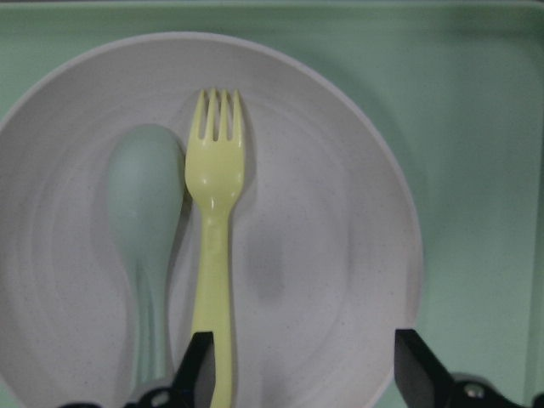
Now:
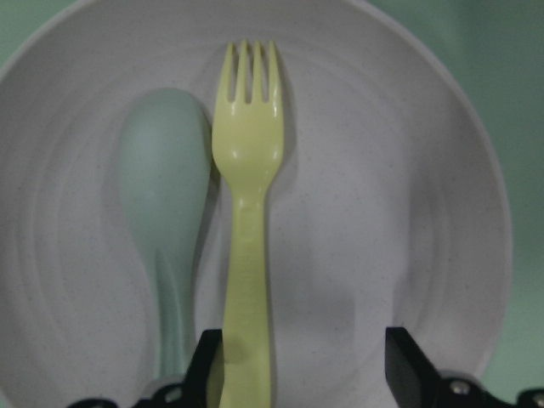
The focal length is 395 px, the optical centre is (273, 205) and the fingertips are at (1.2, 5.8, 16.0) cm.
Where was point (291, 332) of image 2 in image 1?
[250, 329]
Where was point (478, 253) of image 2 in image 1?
[399, 266]
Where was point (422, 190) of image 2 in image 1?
[357, 214]
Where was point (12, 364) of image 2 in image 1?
[10, 354]
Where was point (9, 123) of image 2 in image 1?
[14, 151]
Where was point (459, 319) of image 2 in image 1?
[386, 319]
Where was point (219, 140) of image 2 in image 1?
[191, 170]
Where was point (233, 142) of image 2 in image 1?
[203, 171]
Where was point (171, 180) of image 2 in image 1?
[150, 202]
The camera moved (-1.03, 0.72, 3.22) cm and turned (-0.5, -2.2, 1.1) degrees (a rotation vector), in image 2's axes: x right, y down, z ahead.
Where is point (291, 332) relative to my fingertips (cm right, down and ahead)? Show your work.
In image 1: (250, 329)
Lens distortion: small
Without the rotation = (250, 329) rotated by (0.5, 2.2, -1.1) degrees = (268, 325)
Shift in x = 268 - 291 = -23 px
Pixels from centre = 268 - 273 = -5 px
Depth = (focal length * move right - pixels from centre * move ahead) / shift = (395 * (-1.03) - (-5) * 3.22) / (-23) = (-406.85 - (-16.1)) / (-23) = -390.75 / (-23) = 17.0 cm
Right of the camera = (x - centre x) * depth / focal length = (291 - 273) * 17.0 / 395 = 0.8 cm
Down from the camera = (y - centre y) * depth / focal length = (332 - 205) * 17.0 / 395 = 5.5 cm
From the fingertips = (right, down, depth) - fingertips = (0.8, 5.5, 17.0) - (1.2, 5.8, 16.0) = (-0.4, -0.3, 1.0) cm
Between the fingers? maybe
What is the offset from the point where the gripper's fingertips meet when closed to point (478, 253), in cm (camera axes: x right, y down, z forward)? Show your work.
In image 1: (399, 266)
Lens distortion: small
Without the rotation = (399, 266) rotated by (0.5, 2.2, -1.1) degrees = (417, 261)
Shift in x = 417 - 478 = -61 px
Pixels from centre = 417 - 273 = 144 px
Depth = (focal length * move right - pixels from centre * move ahead) / shift = (395 * (-1.03) - 144 * 3.22) / (-61) = (-406.85 - 463.68) / (-61) = -870.53 / (-61) = 14.3 cm
Right of the camera = (x - centre x) * depth / focal length = (478 - 273) * 14.3 / 395 = 7.4 cm
Down from the camera = (y - centre y) * depth / focal length = (253 - 205) * 14.3 / 395 = 1.7 cm
From the fingertips = (right, down, depth) - fingertips = (7.4, 1.7, 14.3) - (1.2, 5.8, 16.0) = (6.2, -4.1, -1.7) cm
Between the fingers? no
